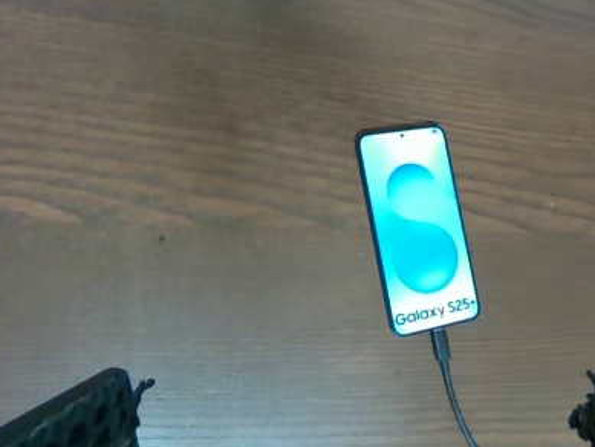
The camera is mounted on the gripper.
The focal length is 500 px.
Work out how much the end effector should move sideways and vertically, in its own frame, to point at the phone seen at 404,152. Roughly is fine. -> It's 4 centimeters right and 5 centimeters down in the gripper's frame.
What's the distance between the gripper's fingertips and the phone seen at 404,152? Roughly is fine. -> 31 centimeters away.
